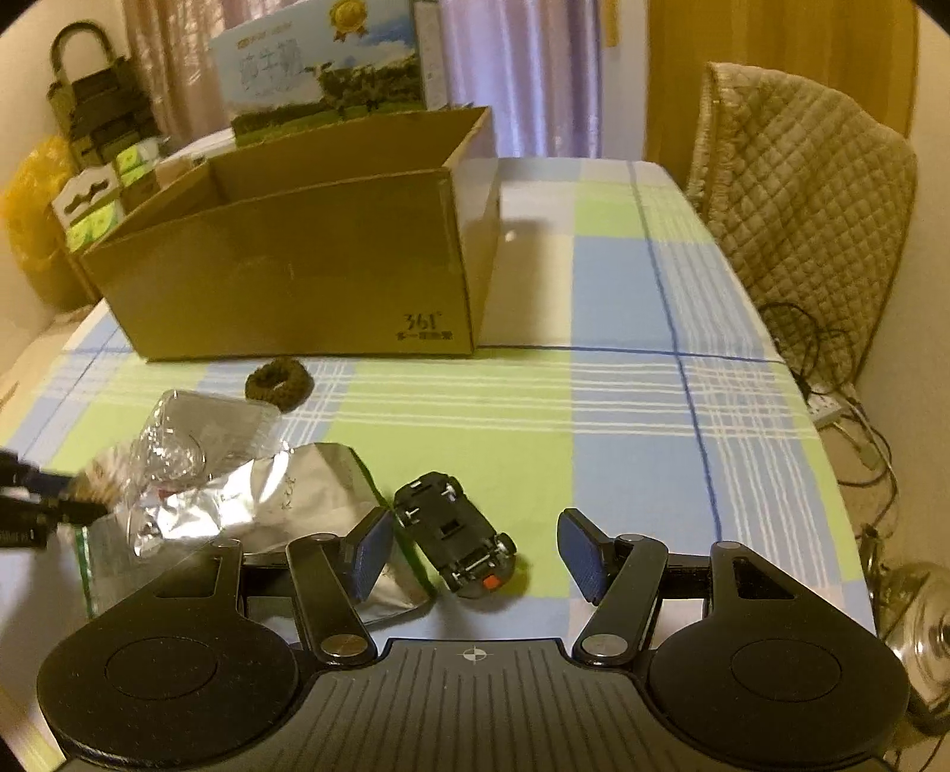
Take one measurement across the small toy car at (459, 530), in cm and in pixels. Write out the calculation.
Physical size ≈ 2.9 cm
Opposite edges: (426, 556), (481, 514)
Size in pixels = sqrt((481 - 426)^2 + (556 - 514)^2) = 69 px
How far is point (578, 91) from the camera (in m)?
1.108
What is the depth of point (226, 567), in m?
0.073
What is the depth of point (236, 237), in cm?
23.7
